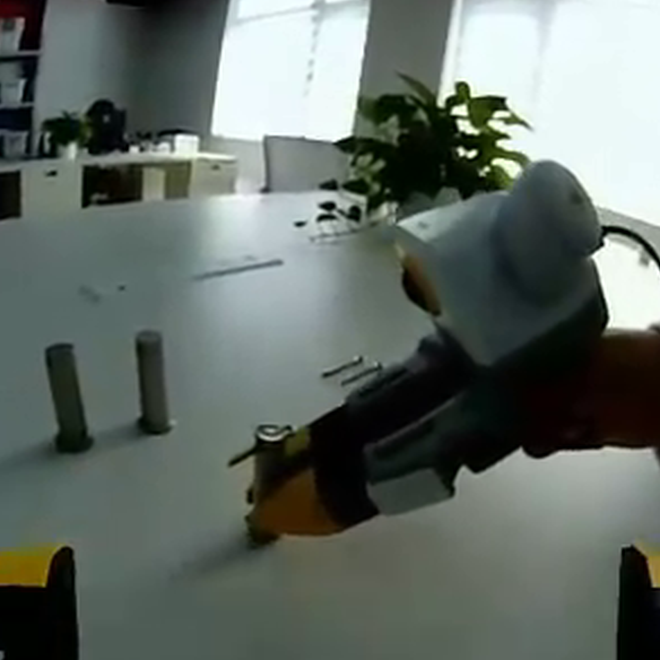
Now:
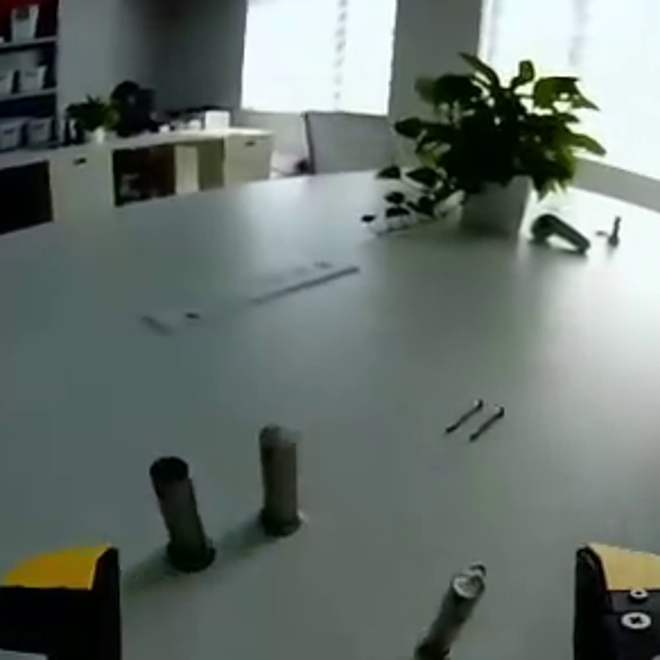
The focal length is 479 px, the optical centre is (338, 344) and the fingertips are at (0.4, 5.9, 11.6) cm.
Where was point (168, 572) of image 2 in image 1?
[54, 459]
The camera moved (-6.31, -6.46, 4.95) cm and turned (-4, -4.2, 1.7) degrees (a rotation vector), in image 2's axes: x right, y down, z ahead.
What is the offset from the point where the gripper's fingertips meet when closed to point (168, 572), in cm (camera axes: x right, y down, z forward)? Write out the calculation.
Same point in image 1: (54, 459)
Lens distortion: too large to triangulate
Depth by eye ≈ 22.1 cm
Right of the camera ≈ -9.0 cm
Down from the camera ≈ 12.1 cm
From the fingertips = (right, down, depth) - fingertips = (-9.0, 12.1, 22.1) - (0.4, 5.9, 11.6) = (-9.4, 6.2, 10.5) cm
Would closing now pinch that exact spot? no
